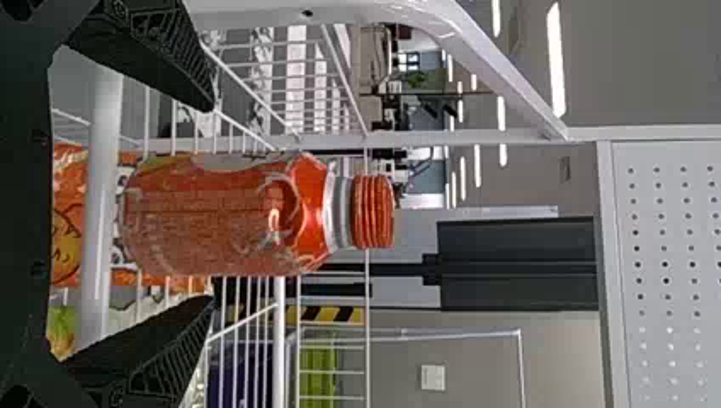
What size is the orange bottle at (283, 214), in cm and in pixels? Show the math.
True span: about 12.8 cm
Endpoints: (119, 214), (391, 214)
Span in the image = 391 - 119 = 272 px
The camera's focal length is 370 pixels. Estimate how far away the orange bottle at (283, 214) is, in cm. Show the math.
Distance = focal length * true span / span in the image = 370 * 12.8 / 272 = 17.4 cm
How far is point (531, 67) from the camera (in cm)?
459.3
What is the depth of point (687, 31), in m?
2.257
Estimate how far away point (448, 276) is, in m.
1.250
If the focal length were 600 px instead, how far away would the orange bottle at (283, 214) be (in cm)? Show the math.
Distance = focal length * true span / span in the image = 600 * 12.8 / 272 = 28.2 cm
